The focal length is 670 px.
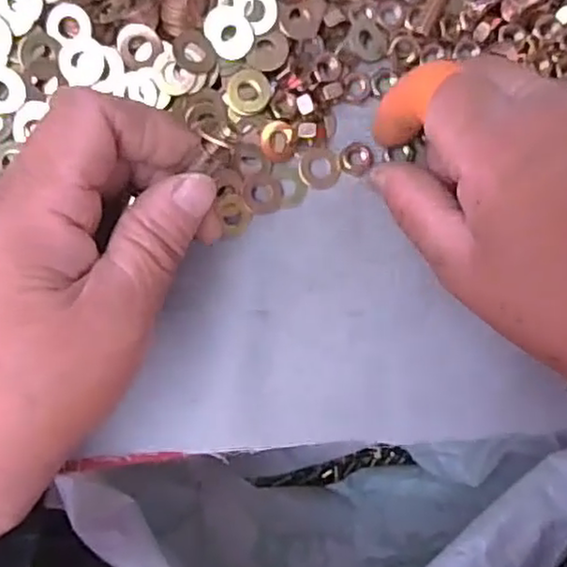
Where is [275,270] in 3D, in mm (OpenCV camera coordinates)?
(-3, -5, 268)

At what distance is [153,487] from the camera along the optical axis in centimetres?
51.1

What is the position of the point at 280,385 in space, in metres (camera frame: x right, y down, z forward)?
(-0.001, 0.041, 0.264)

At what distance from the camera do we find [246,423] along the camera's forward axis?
0.26 metres

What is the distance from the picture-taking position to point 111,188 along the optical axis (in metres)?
0.23

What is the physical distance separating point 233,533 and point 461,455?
193mm

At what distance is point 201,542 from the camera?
48.8 centimetres

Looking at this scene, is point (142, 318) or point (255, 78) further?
point (255, 78)

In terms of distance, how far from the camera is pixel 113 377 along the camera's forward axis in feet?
0.66

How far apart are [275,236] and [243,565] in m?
0.36

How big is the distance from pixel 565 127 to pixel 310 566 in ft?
1.60

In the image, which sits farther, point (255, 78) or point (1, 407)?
point (255, 78)

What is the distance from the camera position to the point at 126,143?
0.21 meters

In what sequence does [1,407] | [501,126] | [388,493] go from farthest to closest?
[388,493] > [501,126] > [1,407]

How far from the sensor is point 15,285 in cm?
18.5

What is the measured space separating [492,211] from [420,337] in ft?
0.25

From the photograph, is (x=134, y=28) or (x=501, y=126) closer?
(x=501, y=126)

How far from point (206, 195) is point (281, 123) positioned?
6.6cm

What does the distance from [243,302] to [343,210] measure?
55 mm

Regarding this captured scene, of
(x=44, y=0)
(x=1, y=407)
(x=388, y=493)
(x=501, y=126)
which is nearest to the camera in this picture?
(x=1, y=407)

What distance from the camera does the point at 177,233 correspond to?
215mm

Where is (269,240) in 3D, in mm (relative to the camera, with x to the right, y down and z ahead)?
(-6, -17, 269)

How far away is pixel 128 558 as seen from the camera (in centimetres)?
34.4
